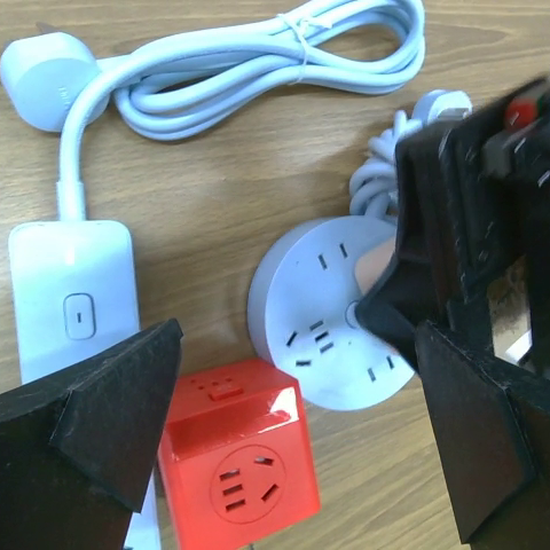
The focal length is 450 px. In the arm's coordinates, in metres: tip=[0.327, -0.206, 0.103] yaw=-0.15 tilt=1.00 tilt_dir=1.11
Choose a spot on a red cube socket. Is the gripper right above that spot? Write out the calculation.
Red cube socket: at (237, 470)
Spot straight below the gripper: (228, 320)
Offset right in the image ≈ -0.011 m, ignoring height (the point only appears right of the landing spot because of the viewpoint)
Offset up in the image ≈ -0.056 m
Image right, in the arm's axes = (cos(yaw), sin(yaw)) = (cos(-0.15), sin(-0.15)) = (0.989, -0.149)
Image up, in the arm's axes = (-sin(yaw), cos(yaw)) = (0.149, 0.989)
Move = offset right · image right + offset up · image up = -0.011 · (0.989, -0.149) + (-0.056) · (0.149, 0.989) = (-0.019, -0.054) m
New position = tip + move = (0.327, -0.206) + (-0.019, -0.054) = (0.308, -0.260) m
Distance to move = √((-0.019)² + (-0.054)²) = 0.057 m
Lined up (within 0.02 m)? 0.057 ≥ 0.02, so no
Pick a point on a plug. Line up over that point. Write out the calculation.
Plug: at (46, 69)
Spot straight below the gripper: (228, 320)
Offset right in the image ≈ -0.080 m
Offset up in the image ≈ 0.096 m
Image right, in the arm's axes = (cos(yaw), sin(yaw)) = (cos(-0.15), sin(-0.15)) = (0.989, -0.149)
Image up, in the arm's axes = (-sin(yaw), cos(yaw)) = (0.149, 0.989)
Move = offset right · image right + offset up · image up = -0.080 · (0.989, -0.149) + 0.096 · (0.149, 0.989) = (-0.065, 0.107) m
New position = tip + move = (0.327, -0.206) + (-0.065, 0.107) = (0.262, -0.099) m
Distance to move = √((-0.065)² + 0.107²) = 0.125 m
Lined up before moving (within 0.02 m)? 0.125 ≥ 0.02, so no
